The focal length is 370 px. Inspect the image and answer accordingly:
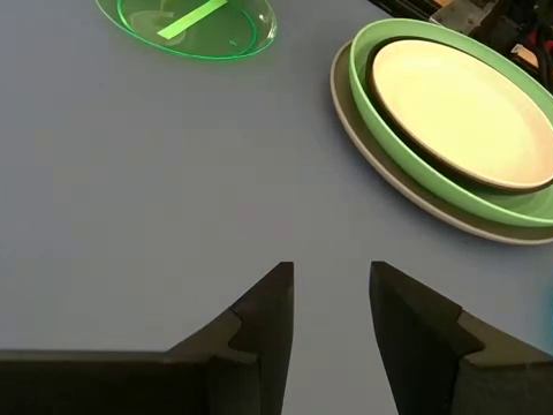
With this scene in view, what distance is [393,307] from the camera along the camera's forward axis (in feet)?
0.277

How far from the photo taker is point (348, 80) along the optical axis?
1.057 feet

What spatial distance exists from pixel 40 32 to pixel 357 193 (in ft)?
0.864

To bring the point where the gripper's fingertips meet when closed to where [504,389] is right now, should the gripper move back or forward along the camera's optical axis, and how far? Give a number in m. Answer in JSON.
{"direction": "back", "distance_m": 0.062}

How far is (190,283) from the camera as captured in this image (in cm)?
20.5

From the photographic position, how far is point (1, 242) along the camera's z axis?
19.2 cm

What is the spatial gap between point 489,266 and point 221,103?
9.39 inches

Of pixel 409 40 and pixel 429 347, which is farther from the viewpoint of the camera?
pixel 409 40

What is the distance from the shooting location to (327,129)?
30.9 cm

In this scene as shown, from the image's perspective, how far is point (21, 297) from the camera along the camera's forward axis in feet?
0.591

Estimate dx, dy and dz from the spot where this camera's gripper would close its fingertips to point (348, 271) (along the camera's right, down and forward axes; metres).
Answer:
(0.030, 0.020, 0.127)

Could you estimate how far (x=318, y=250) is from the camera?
9.37 inches

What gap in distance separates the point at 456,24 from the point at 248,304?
520 millimetres

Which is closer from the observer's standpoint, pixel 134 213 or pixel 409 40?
pixel 134 213

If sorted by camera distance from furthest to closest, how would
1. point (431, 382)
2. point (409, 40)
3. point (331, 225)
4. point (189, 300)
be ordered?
point (409, 40), point (331, 225), point (189, 300), point (431, 382)

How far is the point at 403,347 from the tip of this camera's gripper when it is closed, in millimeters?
34

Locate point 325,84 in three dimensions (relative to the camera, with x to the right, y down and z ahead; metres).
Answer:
(0.046, -0.113, 0.343)

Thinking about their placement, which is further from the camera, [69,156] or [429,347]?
[69,156]

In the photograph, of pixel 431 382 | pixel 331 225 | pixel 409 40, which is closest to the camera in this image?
pixel 431 382

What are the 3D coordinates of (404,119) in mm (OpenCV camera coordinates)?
(112, -76, 318)

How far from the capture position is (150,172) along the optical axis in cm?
23.9

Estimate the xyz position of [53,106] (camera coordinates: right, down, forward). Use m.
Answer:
(-0.145, -0.065, 0.249)

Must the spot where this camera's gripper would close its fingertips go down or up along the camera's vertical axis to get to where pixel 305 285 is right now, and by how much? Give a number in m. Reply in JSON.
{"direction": "down", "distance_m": 0.026}

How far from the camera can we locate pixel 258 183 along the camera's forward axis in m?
0.257

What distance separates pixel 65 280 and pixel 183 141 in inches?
4.57

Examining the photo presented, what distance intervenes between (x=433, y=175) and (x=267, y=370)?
230mm

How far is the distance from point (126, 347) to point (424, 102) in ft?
1.044
